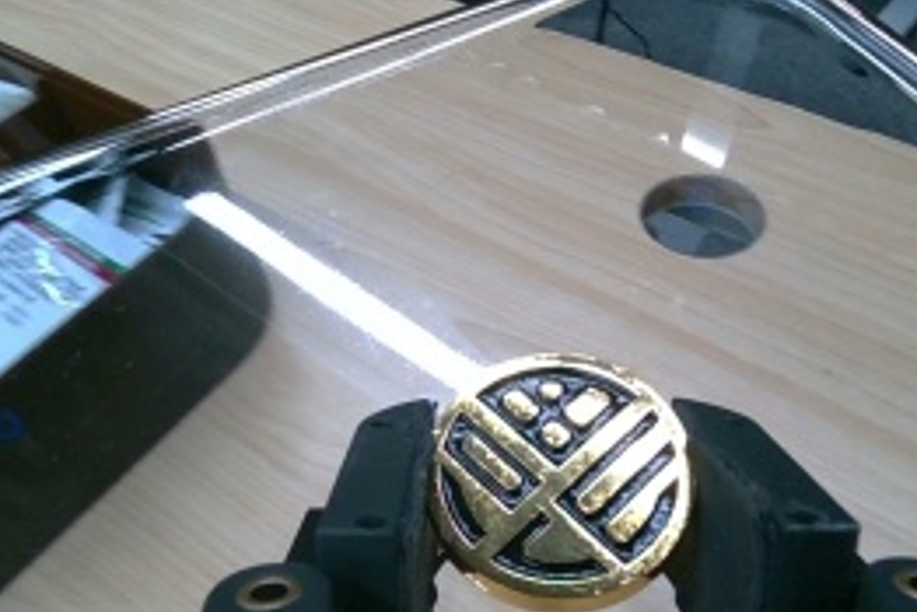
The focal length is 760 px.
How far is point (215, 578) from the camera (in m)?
0.235
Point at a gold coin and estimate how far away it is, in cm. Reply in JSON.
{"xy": [558, 477], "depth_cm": 9.0}
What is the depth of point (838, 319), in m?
0.274
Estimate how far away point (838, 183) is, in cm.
31.5
